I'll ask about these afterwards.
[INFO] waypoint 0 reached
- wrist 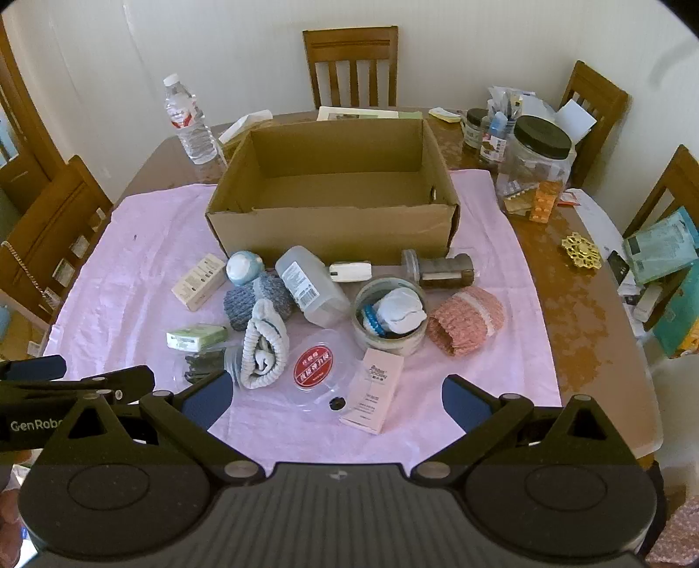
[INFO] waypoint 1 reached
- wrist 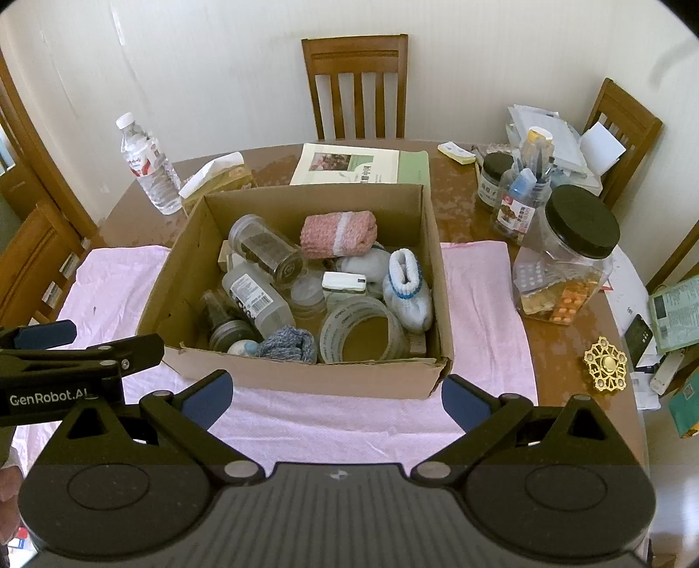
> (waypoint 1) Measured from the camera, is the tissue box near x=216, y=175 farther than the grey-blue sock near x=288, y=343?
Yes.
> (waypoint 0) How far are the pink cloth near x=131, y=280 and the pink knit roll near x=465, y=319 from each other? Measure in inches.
About 19.0 inches.
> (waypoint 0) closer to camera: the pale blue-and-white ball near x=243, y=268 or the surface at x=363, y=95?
The pale blue-and-white ball near x=243, y=268.
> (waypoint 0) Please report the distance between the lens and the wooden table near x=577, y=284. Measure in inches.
About 14.6 inches.
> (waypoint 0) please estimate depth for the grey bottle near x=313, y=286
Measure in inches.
About 13.0 inches.
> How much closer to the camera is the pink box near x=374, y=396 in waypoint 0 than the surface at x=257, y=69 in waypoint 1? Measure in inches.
28.5 inches.
